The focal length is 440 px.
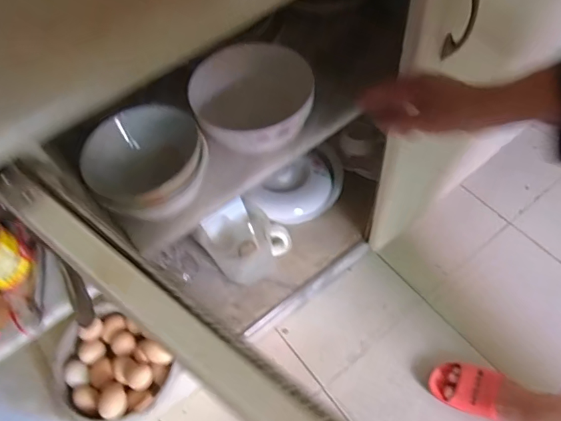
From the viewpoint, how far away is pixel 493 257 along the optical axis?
106.0 centimetres

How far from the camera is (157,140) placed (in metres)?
0.609

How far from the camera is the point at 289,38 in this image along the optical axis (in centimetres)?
74.5

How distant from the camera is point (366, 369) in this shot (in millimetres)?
947

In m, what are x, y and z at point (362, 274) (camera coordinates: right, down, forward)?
(0.194, 0.150, 1.046)

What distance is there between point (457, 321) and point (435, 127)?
0.680 meters

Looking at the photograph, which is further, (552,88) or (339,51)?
(339,51)

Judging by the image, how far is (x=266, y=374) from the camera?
20.6 centimetres

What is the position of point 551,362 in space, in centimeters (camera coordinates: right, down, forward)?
(57.1, 32.1, 93.6)

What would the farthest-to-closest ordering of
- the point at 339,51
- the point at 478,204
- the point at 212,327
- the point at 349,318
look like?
the point at 478,204 > the point at 349,318 > the point at 339,51 > the point at 212,327

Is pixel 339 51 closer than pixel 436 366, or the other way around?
pixel 339 51

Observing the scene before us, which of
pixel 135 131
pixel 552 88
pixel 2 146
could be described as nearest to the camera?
pixel 2 146

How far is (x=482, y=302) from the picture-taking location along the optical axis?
1.006m

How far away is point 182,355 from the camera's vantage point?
216mm

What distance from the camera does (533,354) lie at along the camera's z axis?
947mm

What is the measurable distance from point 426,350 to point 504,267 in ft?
0.935

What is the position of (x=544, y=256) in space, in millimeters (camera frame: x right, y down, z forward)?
(635, 111, 1068)

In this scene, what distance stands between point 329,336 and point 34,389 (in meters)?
0.591

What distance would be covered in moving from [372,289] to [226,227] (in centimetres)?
39.6

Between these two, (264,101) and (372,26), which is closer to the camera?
(264,101)

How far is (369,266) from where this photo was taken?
3.451ft

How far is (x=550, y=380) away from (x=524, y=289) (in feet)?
0.650

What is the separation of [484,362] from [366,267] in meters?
0.316
